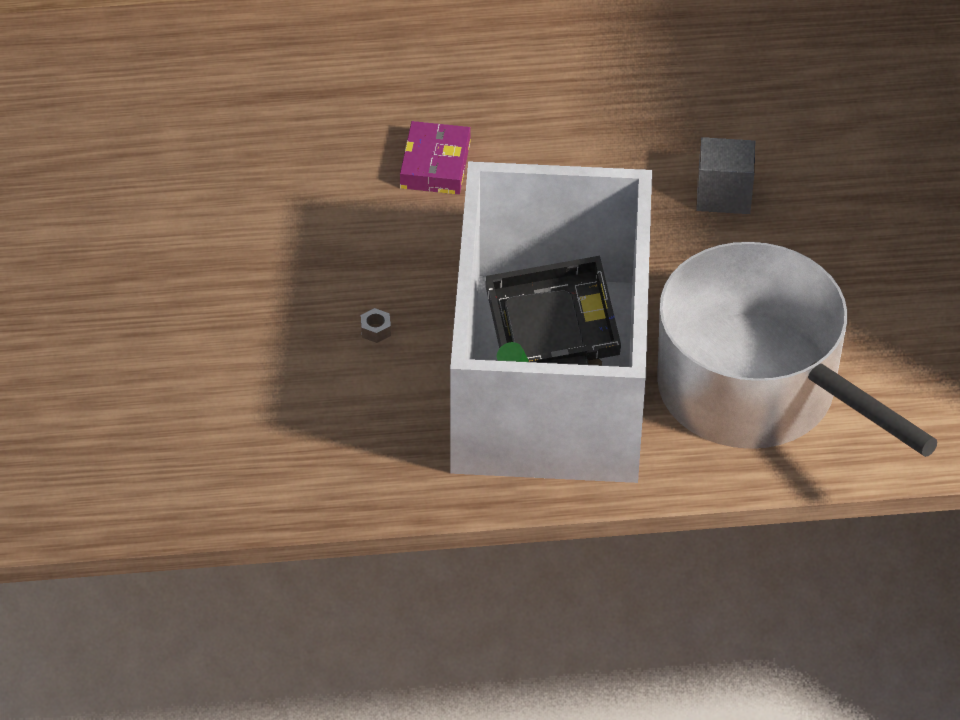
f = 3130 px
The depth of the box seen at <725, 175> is three hundred fifty-five centimetres.
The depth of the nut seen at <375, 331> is three hundred forty-five centimetres.
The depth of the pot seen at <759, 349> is three hundred forty-five centimetres.
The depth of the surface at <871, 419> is three hundred twenty-four centimetres.
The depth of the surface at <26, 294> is three hundred fifty-one centimetres.
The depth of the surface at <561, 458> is three hundred thirty-one centimetres.
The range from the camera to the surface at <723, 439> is three hundred thirty-six centimetres.
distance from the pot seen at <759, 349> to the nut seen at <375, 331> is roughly forty-two centimetres
